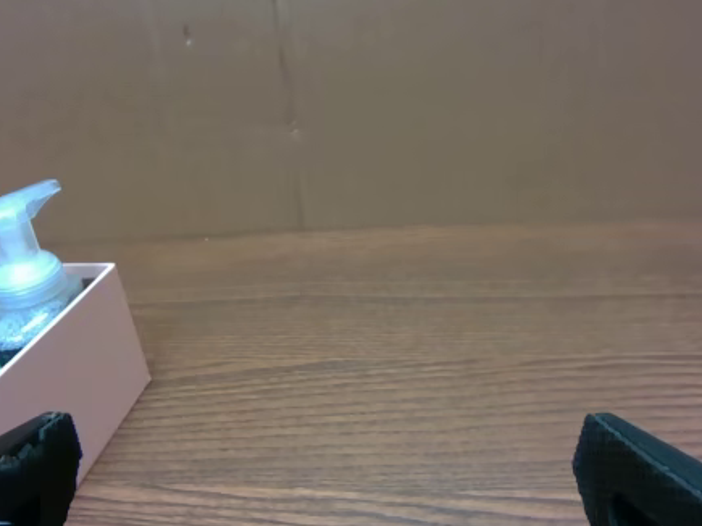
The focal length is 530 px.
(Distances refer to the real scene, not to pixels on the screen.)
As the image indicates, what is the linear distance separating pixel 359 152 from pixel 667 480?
538 millimetres

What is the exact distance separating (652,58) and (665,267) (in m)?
0.206

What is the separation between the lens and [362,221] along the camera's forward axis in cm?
62.7

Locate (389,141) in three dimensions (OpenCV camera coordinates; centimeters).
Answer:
(4.2, -13.4, 57.9)

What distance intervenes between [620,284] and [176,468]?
0.397 meters

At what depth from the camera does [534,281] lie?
49.6cm

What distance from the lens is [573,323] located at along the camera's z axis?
1.427ft

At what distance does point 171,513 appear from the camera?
0.296 meters

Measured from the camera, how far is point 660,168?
1.893 ft

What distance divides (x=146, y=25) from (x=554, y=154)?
457mm

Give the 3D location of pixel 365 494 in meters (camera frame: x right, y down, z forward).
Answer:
(0.008, 0.132, 0.302)

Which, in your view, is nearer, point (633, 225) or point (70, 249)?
point (633, 225)

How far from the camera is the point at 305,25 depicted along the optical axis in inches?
20.74

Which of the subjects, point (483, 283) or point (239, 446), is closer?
point (239, 446)

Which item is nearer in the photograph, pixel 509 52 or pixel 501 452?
pixel 501 452

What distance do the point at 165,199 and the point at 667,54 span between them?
56.1 centimetres

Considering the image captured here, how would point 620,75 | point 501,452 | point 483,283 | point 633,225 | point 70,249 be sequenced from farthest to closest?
point 70,249 > point 633,225 > point 620,75 > point 483,283 > point 501,452

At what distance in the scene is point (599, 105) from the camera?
0.549 meters

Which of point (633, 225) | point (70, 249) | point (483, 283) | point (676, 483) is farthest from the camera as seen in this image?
point (70, 249)

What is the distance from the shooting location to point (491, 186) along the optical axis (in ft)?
1.958

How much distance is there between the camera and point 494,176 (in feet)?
1.940

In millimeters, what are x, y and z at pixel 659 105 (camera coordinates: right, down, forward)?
(313, -161, 547)

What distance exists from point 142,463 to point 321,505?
0.122 metres
